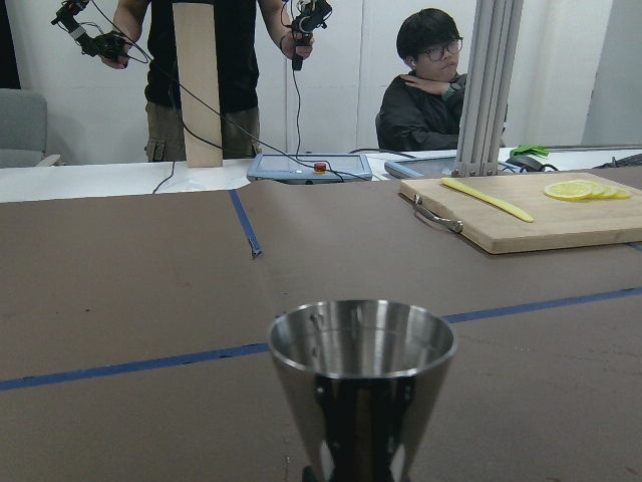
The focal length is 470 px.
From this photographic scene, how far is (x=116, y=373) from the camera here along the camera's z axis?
0.293 m

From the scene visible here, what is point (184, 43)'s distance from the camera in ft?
3.714

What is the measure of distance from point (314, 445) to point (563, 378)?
193 mm

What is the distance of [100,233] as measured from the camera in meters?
0.511

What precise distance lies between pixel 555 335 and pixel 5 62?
2.505 m

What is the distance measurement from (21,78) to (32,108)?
0.392 m

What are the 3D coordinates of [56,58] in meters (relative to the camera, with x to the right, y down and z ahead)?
(-1.250, -0.872, 2.190)

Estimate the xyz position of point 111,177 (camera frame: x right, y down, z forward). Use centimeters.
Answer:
(-50.9, -16.1, 113.0)

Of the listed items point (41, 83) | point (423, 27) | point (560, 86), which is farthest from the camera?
point (560, 86)

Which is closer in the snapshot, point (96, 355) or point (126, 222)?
point (96, 355)

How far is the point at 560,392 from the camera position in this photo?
285mm

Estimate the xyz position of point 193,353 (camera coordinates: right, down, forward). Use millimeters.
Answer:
(-86, 74, 313)

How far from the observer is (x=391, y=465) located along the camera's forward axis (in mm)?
182

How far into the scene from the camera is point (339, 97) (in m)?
2.624

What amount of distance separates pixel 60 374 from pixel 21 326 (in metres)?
0.076

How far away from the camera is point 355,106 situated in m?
2.665

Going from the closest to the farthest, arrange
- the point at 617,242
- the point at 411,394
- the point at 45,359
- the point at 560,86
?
the point at 411,394, the point at 45,359, the point at 617,242, the point at 560,86

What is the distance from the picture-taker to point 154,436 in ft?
0.807

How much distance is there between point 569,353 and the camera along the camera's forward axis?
32.2cm

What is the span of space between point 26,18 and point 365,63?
5.438 feet

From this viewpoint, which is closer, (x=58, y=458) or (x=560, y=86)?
(x=58, y=458)

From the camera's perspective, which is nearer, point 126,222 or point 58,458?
point 58,458

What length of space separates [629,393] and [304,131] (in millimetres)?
2494
